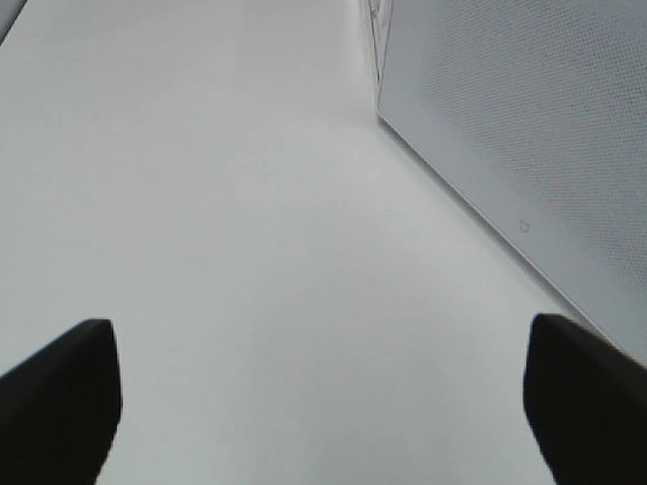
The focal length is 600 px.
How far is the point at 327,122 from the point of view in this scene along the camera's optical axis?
1.703 feet

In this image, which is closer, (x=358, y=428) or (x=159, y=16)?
(x=358, y=428)

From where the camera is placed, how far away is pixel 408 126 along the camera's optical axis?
0.487 m

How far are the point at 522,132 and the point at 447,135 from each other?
0.075m

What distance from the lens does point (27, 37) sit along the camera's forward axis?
22.93 inches

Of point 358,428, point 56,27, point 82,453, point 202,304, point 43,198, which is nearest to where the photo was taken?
point 82,453

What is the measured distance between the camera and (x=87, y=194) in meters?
0.454

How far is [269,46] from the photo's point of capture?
58.7cm

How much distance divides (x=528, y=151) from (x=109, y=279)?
288 mm

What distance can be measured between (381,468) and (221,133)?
0.297m

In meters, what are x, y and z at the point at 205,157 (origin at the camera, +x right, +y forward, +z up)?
(-0.096, 0.485, 0.069)

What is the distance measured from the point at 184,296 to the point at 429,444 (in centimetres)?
17.7

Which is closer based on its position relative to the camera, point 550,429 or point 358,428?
point 550,429

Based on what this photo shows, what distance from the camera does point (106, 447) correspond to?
116mm

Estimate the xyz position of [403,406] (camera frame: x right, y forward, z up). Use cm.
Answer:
(4.7, 36.0, -9.5)

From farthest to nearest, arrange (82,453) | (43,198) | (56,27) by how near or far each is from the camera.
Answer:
(56,27)
(43,198)
(82,453)

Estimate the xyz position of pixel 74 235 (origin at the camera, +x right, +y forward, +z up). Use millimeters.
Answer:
(-176, 428, 5)

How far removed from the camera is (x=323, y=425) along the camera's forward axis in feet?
1.148

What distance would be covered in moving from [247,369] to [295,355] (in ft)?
0.099

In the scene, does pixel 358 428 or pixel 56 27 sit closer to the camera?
pixel 358 428

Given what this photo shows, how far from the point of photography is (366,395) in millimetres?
363

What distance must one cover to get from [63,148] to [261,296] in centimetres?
22.0

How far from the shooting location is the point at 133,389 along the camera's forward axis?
14.04 inches
